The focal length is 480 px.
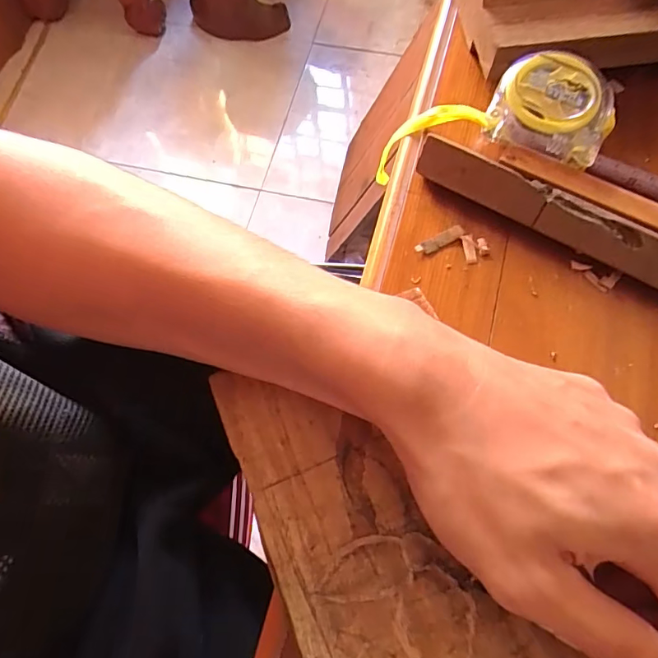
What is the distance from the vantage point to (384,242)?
0.972ft

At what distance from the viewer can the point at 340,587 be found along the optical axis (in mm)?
191

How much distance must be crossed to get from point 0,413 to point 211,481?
5.54 inches

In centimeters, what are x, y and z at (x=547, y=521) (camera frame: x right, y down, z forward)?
(6.6, 5.8, 14.5)

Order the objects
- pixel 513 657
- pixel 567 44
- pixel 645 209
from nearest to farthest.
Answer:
pixel 513 657
pixel 645 209
pixel 567 44

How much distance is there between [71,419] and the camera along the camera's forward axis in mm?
307

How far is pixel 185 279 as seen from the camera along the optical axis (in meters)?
0.184

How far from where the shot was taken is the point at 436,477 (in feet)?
0.519

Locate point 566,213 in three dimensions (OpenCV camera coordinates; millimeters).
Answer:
(134, -65, 272)

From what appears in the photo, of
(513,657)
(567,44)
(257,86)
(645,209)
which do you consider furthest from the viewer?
(257,86)

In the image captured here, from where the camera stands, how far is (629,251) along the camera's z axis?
0.867 ft

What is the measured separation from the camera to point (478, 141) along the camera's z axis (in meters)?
0.326

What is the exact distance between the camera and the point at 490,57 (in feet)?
1.003

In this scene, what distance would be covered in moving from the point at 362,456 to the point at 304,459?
0.082ft

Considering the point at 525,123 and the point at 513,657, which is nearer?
the point at 513,657

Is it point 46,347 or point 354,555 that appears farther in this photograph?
point 46,347

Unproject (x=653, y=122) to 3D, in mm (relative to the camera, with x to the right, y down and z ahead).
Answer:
(218, -139, 324)

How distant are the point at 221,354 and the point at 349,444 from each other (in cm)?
6.8

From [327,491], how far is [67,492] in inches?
7.54

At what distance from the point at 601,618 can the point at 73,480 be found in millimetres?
288

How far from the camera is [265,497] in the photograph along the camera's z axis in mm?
205

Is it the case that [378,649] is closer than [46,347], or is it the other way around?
[378,649]

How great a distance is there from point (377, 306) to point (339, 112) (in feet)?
8.673
